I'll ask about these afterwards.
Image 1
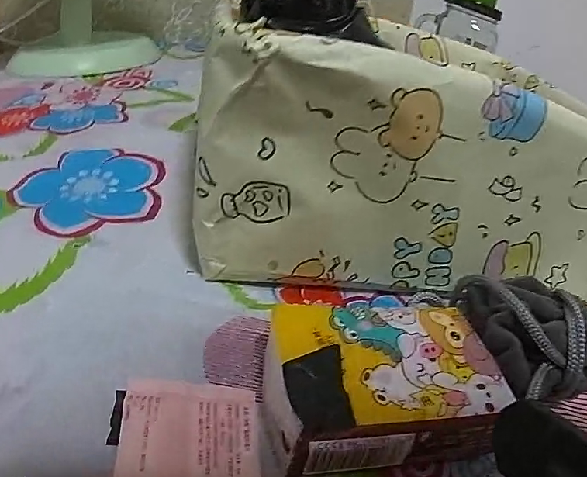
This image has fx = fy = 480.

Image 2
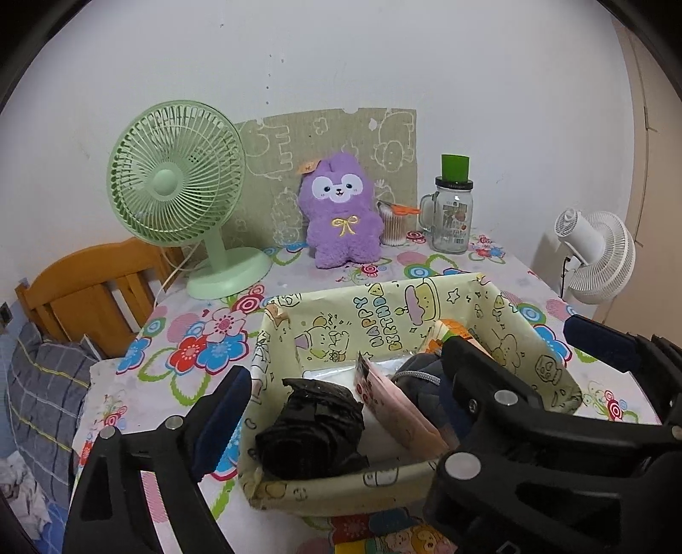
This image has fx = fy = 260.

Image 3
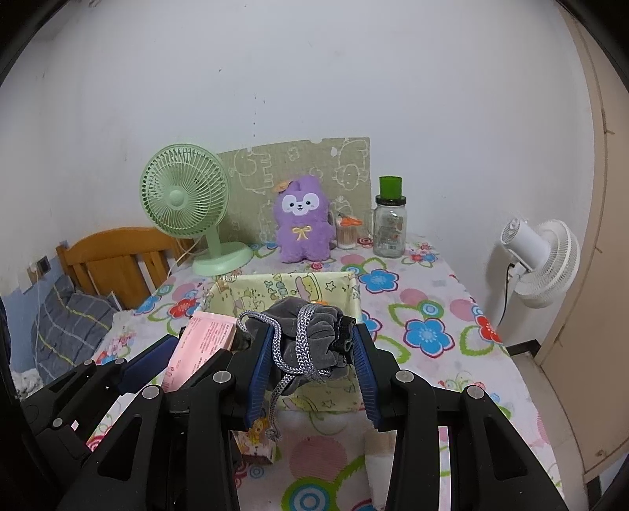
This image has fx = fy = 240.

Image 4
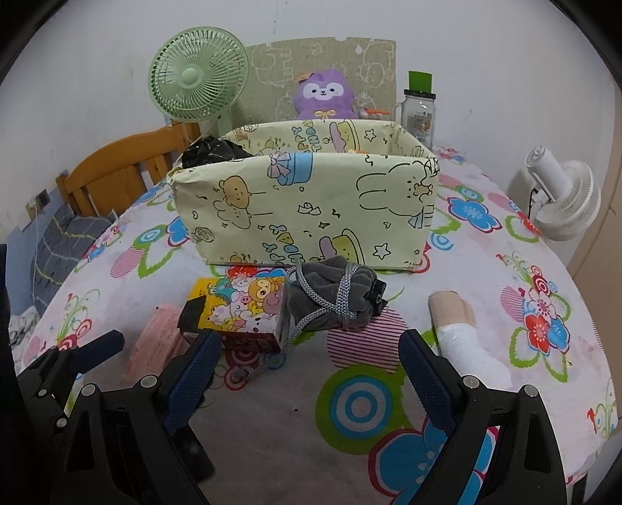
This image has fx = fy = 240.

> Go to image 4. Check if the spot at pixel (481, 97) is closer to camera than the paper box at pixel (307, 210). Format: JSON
{"answer": false}
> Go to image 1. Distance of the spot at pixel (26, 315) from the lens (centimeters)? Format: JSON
{"answer_cm": 15.4}
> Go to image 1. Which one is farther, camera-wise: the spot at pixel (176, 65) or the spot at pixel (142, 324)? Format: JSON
{"answer": "spot at pixel (176, 65)"}
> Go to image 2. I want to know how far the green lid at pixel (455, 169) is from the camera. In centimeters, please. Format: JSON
{"answer_cm": 39.0}
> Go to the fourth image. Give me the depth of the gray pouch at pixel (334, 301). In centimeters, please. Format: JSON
{"answer_cm": 14.2}
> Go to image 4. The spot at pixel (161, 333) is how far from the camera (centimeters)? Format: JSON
{"answer_cm": 15.4}
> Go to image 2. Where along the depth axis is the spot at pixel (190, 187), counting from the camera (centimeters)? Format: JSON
{"answer_cm": 27.6}
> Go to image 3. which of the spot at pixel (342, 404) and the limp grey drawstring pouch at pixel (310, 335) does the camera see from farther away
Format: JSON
{"answer": "spot at pixel (342, 404)"}
